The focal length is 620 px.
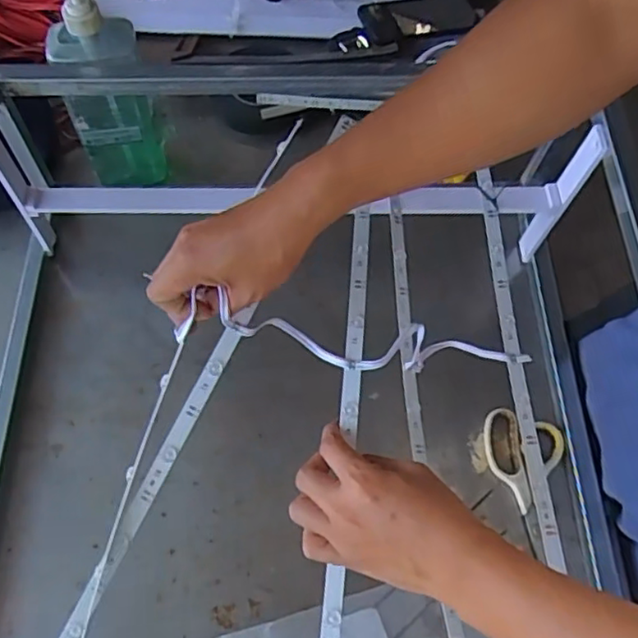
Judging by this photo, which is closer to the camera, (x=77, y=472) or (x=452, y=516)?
(x=452, y=516)

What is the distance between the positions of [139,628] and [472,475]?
353mm

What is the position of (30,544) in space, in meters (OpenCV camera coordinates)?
(-0.283, 0.222, 0.583)

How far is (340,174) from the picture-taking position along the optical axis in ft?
1.405

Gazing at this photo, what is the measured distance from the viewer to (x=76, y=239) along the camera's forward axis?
0.722m

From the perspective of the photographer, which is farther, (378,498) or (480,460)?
(480,460)

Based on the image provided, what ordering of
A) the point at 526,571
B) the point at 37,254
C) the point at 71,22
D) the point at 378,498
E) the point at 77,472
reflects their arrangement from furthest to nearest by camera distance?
the point at 37,254, the point at 77,472, the point at 71,22, the point at 378,498, the point at 526,571

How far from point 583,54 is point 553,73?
0.061 ft

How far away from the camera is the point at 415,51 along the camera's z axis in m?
0.820

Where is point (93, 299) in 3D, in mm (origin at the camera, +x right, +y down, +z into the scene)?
(-265, -23, 700)

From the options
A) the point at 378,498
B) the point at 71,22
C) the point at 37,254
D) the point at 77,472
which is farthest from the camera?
the point at 37,254

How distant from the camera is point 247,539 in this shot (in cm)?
60.1

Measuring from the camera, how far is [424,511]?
0.423m

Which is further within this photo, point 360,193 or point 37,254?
point 37,254

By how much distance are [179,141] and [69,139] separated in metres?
0.148

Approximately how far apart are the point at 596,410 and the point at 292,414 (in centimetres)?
29.1

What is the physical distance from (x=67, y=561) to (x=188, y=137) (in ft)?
1.689

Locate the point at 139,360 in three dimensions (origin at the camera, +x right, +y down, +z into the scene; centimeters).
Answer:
(-19.7, 4.6, 65.8)

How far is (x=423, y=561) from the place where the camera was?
0.421 metres

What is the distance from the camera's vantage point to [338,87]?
60.2cm

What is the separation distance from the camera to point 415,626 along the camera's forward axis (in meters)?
0.576

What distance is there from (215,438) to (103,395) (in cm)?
13.2

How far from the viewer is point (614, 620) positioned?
1.154ft
